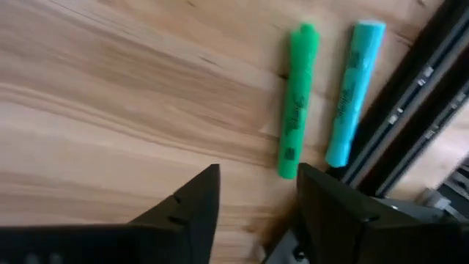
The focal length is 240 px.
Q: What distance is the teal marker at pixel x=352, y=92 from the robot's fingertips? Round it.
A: About 5 inches.
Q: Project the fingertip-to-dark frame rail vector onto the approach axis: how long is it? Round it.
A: About 4 inches.
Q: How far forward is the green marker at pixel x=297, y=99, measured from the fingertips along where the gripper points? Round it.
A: About 3 inches.
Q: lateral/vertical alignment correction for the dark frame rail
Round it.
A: Right by 6 inches, then up by 0 inches.
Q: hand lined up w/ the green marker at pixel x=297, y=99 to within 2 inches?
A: Yes.
